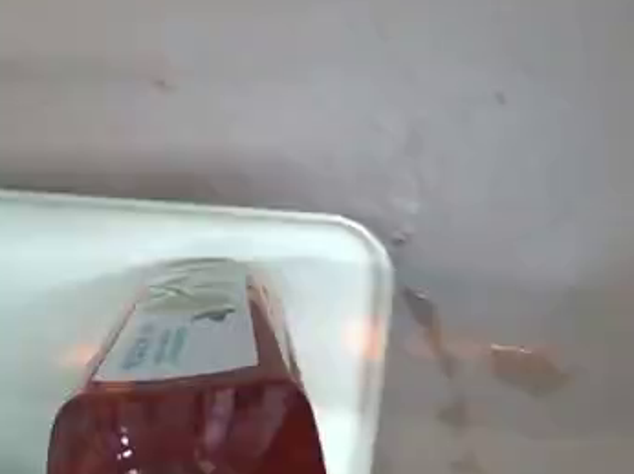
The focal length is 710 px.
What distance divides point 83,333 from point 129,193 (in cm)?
7.9

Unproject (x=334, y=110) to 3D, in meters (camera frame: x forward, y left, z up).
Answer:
(0.369, -0.008, 0.062)

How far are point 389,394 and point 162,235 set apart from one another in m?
0.149

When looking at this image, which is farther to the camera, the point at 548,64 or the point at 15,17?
the point at 548,64

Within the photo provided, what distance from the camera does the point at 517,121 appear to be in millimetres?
378

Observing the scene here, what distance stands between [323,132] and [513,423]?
0.188 metres

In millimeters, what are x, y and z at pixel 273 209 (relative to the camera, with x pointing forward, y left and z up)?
(370, 23, 14)

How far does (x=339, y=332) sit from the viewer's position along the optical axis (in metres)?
0.376

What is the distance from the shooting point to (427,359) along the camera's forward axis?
38.5cm

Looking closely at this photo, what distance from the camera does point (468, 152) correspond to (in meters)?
0.377

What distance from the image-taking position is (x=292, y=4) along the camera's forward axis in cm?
36.3

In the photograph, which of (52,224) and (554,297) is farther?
(554,297)

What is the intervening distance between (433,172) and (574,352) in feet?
0.406

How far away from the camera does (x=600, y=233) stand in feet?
1.270

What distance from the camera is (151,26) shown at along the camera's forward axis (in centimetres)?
35.7

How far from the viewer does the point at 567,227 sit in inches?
15.18

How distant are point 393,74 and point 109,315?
19.0 cm

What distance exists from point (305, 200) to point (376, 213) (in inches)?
1.47

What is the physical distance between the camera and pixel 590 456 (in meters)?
0.398

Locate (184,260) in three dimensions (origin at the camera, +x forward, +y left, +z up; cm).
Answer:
(36.5, 6.9, -1.3)
